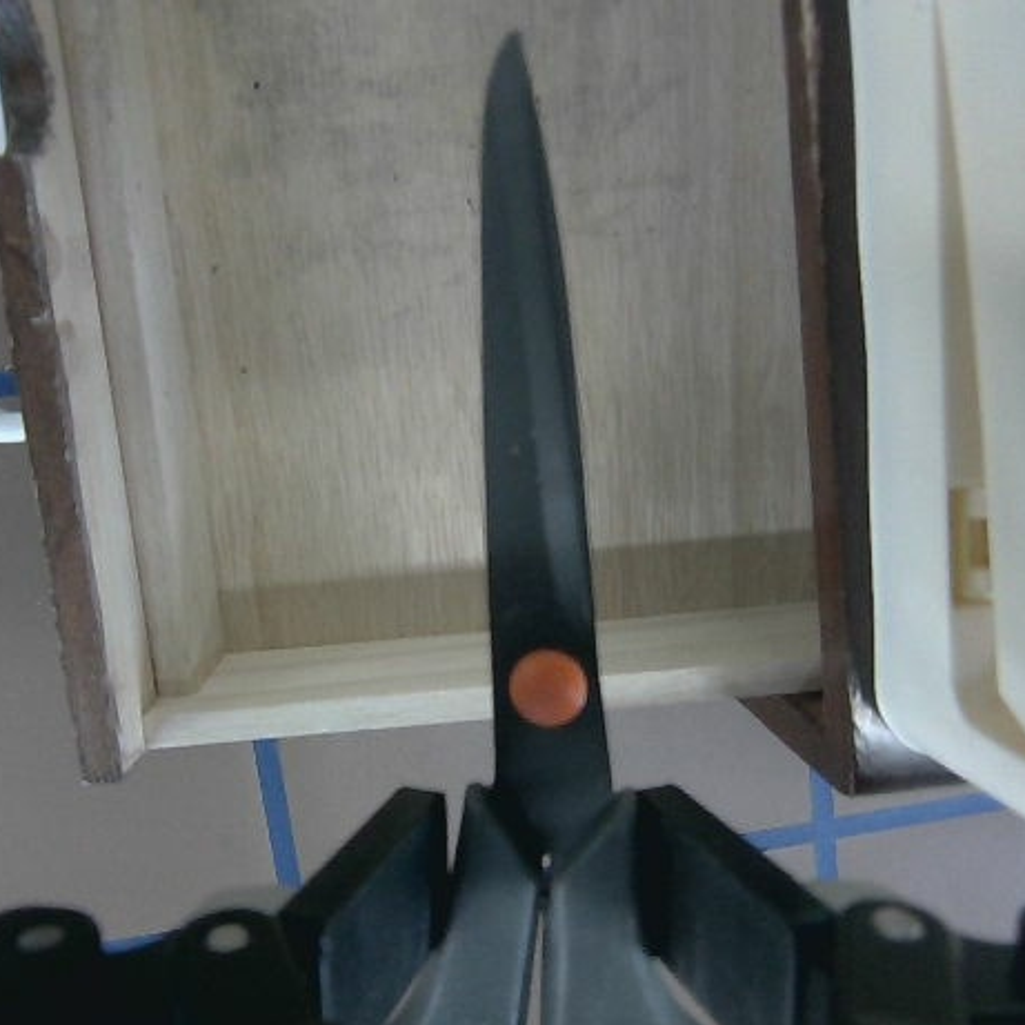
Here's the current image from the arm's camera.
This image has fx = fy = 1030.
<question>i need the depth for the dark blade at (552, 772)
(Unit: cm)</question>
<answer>It's about 12.9 cm away.</answer>
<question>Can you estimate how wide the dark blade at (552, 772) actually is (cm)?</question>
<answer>Approximately 1.2 cm.</answer>
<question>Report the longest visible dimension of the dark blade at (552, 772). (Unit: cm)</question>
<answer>I'd guess 9.9 cm.</answer>
